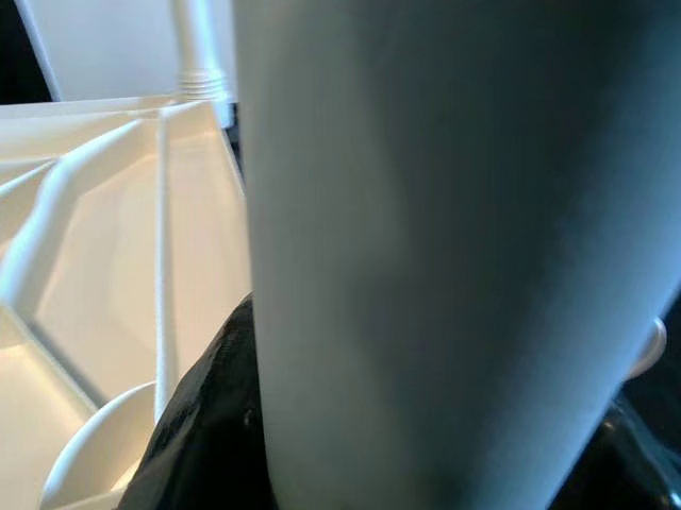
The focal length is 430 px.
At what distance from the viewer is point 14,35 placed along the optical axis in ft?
1.53

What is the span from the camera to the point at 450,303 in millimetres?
47

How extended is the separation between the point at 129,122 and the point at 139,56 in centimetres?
17.0

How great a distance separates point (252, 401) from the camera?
0.199 ft

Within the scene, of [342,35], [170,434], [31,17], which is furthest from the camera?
[31,17]

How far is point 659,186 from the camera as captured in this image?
4.0 cm

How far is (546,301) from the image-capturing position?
1.81 inches

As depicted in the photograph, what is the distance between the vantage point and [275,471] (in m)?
0.06

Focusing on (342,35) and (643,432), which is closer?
(342,35)

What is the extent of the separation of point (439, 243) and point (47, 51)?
23.52 inches

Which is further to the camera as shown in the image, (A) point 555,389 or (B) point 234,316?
(B) point 234,316

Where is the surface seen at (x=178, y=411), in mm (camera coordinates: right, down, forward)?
(-23, 23, 61)

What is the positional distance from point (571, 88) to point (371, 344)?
0.109 feet

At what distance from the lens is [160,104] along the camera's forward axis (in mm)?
389

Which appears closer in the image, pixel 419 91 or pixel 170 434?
pixel 419 91

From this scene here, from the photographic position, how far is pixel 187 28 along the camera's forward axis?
0.38 m

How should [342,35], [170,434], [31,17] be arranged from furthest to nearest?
[31,17], [170,434], [342,35]

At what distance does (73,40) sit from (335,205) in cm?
57.8

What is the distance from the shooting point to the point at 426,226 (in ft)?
0.14

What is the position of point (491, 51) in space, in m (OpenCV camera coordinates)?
(0.013, -0.018, 0.037)

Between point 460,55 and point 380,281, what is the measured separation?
2.3 centimetres

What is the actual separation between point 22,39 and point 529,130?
61.1 cm

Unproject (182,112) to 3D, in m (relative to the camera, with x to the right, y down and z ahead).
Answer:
(-0.141, -0.125, 0.380)
